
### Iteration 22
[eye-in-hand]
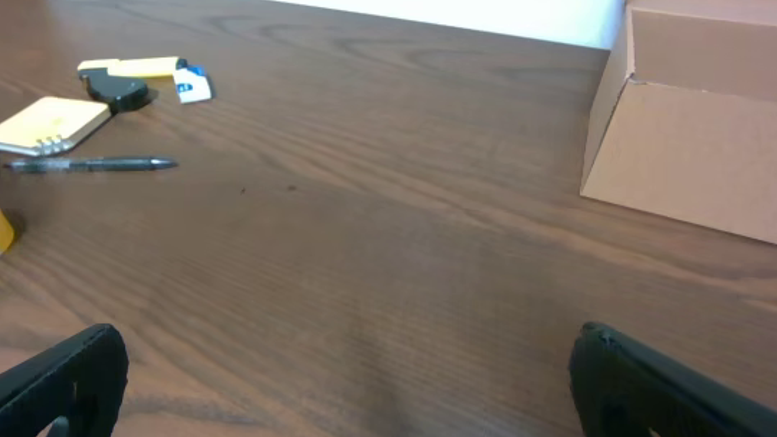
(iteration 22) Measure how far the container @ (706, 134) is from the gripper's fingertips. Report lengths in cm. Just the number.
29.7

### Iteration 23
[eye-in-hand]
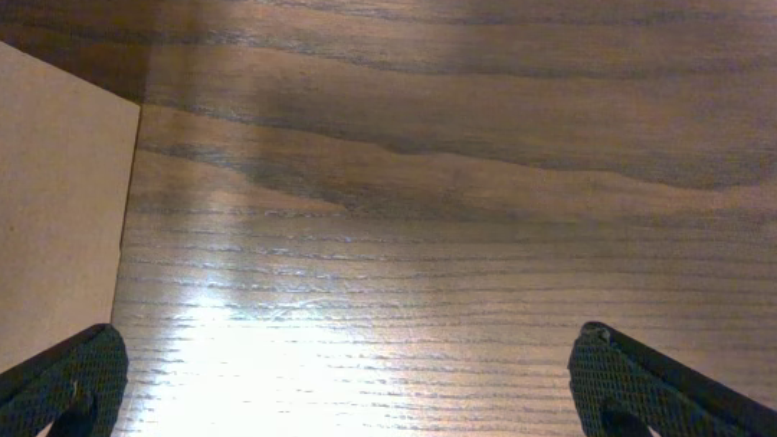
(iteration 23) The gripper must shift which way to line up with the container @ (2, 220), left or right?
left
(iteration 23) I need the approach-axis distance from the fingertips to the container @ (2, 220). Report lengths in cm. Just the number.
0.9
